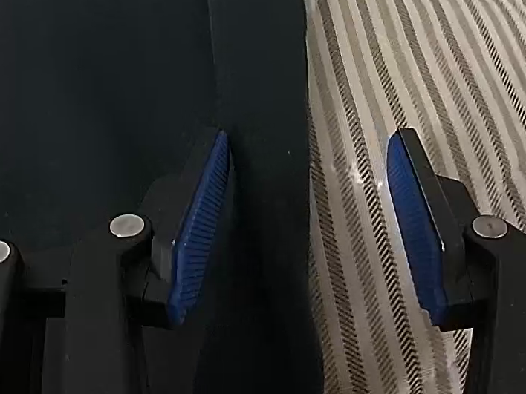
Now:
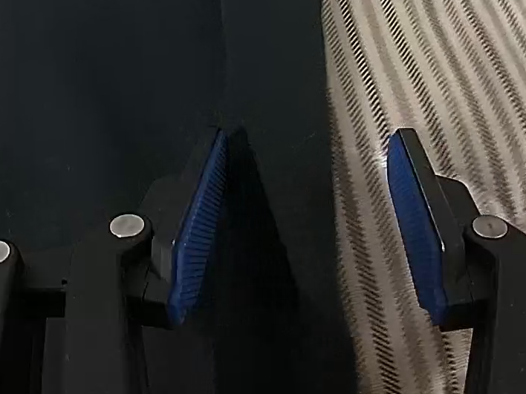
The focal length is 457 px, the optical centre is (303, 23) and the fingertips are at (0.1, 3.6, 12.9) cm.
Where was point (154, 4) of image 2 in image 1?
[150, 25]
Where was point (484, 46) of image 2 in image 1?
[462, 71]
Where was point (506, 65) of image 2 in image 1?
[483, 90]
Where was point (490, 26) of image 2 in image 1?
[469, 52]
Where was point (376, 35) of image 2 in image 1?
[357, 59]
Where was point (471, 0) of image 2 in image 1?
[451, 26]
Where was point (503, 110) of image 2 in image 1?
[476, 132]
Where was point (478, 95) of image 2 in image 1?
[453, 118]
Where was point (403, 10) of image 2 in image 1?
[385, 36]
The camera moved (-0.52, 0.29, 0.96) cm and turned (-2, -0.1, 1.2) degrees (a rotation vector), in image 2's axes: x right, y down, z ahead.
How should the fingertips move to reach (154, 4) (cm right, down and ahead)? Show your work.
Match in image 1: (150, 25)
Lens distortion: small
With the camera's turn undone = (150, 25) rotated by (2, 0.1, -1.2) degrees = (151, 12)
Disparity in y = 12 - 4 = 8 px, too small to triangulate
Depth by eye ~ 15.4 cm
Right of the camera ~ -5.2 cm
Down from the camera ~ -0.6 cm
Offset = (right, down, depth) - fingertips = (-5.2, -0.6, 15.4) - (0.1, 3.6, 12.9) = (-5.3, -4.2, 2.5) cm
Between the fingers? no
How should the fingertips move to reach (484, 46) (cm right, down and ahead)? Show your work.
Match in image 1: (462, 71)
Lens distortion: too large to triangulate
Depth by eye ~ 16.3 cm
Right of the camera ~ 6.9 cm
Down from the camera ~ 0.9 cm
Offset = (right, down, depth) - fingertips = (6.9, 0.9, 16.3) - (0.1, 3.6, 12.9) = (6.8, -2.7, 3.4) cm
Between the fingers? no
